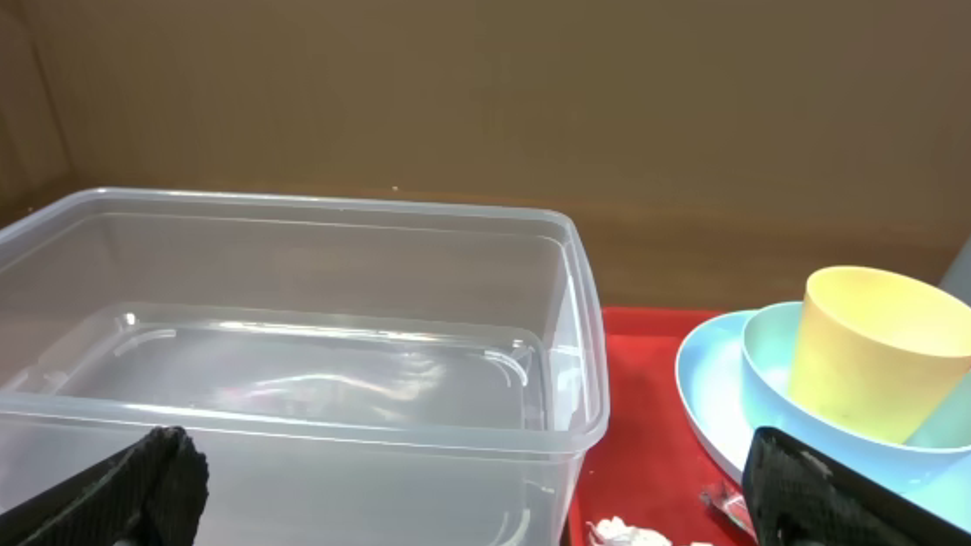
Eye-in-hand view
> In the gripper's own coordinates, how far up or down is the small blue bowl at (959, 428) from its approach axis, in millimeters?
down: 125
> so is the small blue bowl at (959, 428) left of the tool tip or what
No.
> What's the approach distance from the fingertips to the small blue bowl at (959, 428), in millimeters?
141
